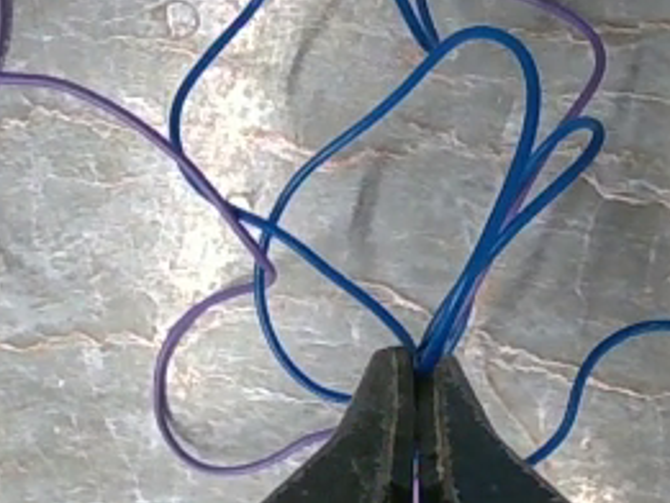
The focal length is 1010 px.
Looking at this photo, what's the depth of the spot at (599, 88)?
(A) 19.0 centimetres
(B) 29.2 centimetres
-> A
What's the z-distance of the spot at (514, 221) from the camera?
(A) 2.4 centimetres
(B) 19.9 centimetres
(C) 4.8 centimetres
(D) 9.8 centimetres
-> B
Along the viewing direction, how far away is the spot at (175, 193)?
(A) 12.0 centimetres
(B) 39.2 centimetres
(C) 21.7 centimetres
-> C
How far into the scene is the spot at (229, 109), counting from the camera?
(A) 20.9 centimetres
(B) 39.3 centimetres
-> A
